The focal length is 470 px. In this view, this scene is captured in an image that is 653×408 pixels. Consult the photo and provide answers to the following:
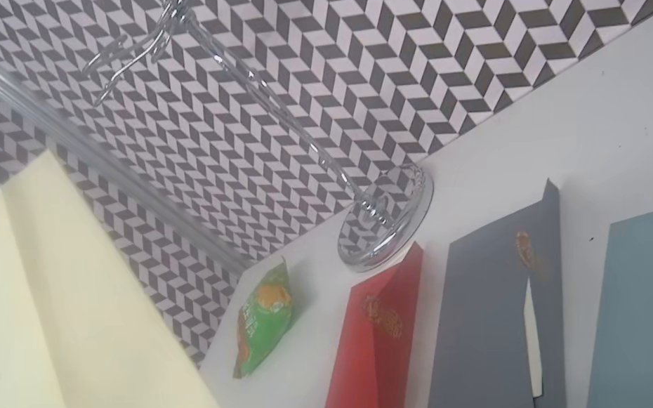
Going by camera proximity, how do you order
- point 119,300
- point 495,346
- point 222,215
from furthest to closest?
1. point 222,215
2. point 495,346
3. point 119,300

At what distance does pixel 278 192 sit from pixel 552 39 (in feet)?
1.410

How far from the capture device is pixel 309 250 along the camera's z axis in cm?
71.5

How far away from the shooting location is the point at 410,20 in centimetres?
56.5

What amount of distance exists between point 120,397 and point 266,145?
0.620m

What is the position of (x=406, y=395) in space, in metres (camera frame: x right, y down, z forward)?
(0.067, 0.150, 0.378)

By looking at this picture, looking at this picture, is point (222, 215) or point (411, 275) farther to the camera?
point (222, 215)

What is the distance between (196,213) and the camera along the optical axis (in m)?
0.889

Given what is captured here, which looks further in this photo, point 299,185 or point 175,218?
point 175,218

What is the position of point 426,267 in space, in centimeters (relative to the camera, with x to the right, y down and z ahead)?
(9.9, 6.3, 47.3)

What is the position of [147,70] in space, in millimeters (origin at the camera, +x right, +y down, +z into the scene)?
(-260, -174, 708)

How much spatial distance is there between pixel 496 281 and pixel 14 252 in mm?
347

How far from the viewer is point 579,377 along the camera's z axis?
0.940ft

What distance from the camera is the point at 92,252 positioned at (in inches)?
5.40

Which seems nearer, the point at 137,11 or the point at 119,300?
the point at 119,300

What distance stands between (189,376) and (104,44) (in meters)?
0.669

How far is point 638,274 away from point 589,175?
0.105 m

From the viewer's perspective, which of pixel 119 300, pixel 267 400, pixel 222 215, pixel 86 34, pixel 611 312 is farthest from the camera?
pixel 222 215

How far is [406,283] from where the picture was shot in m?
0.462

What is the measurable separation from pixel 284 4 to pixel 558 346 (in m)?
0.457

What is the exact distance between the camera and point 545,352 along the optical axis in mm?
314

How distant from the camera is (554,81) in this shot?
1.670ft

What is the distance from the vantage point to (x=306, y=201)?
795 millimetres
